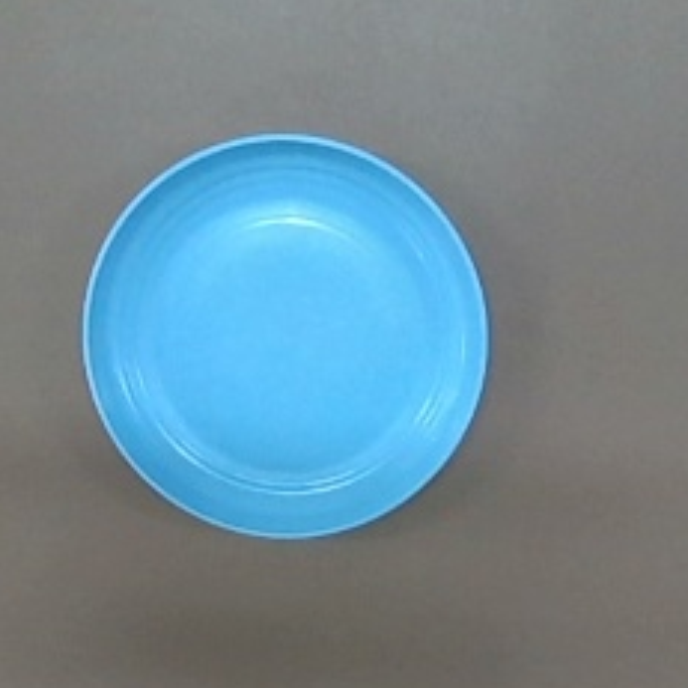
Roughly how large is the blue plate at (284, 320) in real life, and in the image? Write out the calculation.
Real size ≈ 19.7 cm
Opposite edges: (285, 135), (285, 537)
Size in pixels = 537 - 135 = 402 px
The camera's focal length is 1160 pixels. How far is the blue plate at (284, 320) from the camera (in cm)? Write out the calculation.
Depth = focal length * real size / size in pixels = 1160 * 19.7 / 402 = 56.8 cm
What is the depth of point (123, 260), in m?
0.565
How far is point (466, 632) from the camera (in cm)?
63.0
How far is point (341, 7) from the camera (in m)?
0.545
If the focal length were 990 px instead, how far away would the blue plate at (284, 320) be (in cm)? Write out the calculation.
Depth = focal length * real size / size in pixels = 990 * 19.7 / 402 = 48.5 cm
